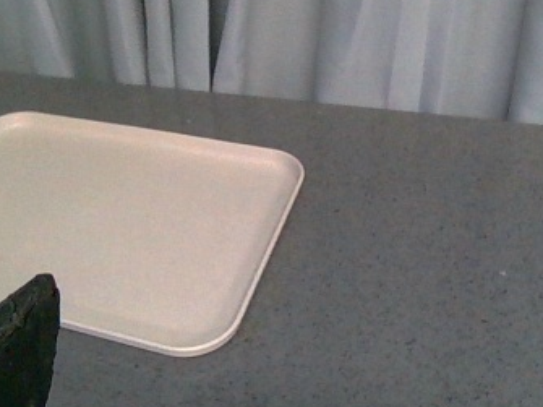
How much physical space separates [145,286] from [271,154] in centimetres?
17.4

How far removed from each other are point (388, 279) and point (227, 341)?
0.119 m

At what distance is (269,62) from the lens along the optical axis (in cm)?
64.9

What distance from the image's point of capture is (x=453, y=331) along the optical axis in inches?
16.14

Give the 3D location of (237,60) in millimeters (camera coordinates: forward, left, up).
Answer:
(644, 34, 144)

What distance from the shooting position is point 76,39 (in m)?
0.688

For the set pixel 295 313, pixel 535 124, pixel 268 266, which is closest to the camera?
pixel 295 313

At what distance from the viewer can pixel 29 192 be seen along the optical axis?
1.759ft

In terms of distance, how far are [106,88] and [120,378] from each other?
15.38 inches

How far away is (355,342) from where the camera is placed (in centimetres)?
40.4

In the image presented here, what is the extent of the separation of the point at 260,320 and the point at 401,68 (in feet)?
0.995

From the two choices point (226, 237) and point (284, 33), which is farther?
point (284, 33)

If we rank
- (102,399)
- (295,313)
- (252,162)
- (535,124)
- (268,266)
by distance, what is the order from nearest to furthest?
(102,399) < (295,313) < (268,266) < (252,162) < (535,124)

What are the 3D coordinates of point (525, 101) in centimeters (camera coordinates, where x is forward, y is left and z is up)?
(60.1, -24.0, 9.6)

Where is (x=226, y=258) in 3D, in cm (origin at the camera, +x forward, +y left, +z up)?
(46.8, 3.2, -3.9)

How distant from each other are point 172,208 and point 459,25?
30.7 centimetres

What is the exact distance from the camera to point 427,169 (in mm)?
554

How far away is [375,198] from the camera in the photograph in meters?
0.523

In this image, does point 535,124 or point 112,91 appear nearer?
point 535,124

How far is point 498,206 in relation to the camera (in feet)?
1.676

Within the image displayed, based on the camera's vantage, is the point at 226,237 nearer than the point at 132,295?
No

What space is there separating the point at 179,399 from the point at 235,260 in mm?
120

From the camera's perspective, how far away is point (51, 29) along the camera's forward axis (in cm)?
66.9
